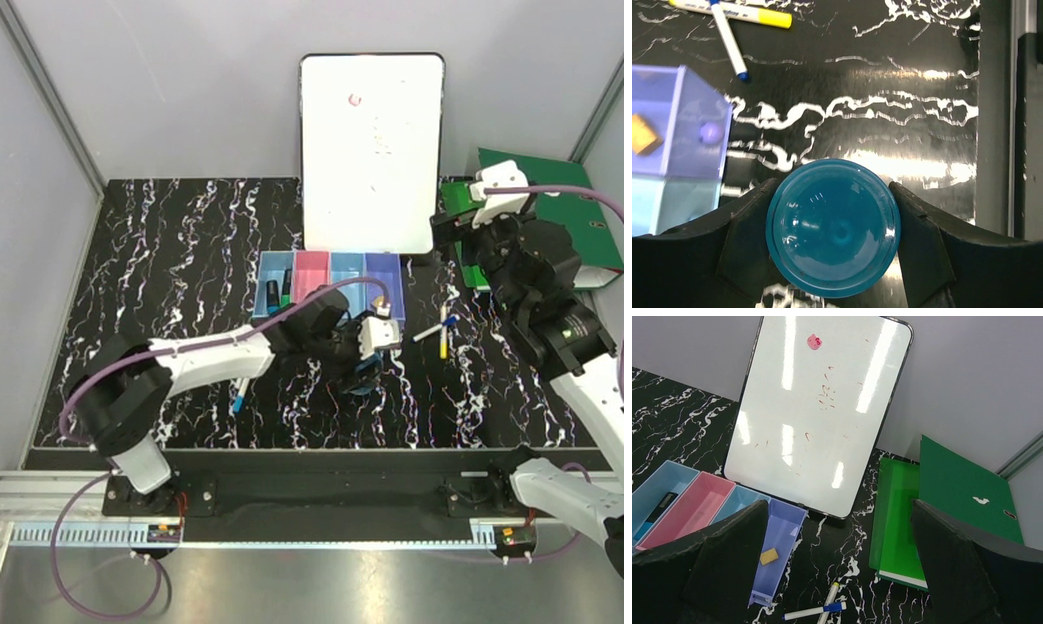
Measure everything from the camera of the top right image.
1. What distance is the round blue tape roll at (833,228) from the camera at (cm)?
11.9 cm.
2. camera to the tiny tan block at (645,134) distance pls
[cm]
Approximately 22.2 cm.
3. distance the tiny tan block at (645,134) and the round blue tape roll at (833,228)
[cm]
About 20.6 cm.
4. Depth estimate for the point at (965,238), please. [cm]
About 7.1 cm.
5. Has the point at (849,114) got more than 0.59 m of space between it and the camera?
nope
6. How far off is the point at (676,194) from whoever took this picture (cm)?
Roughly 17.3 cm from the viewpoint.
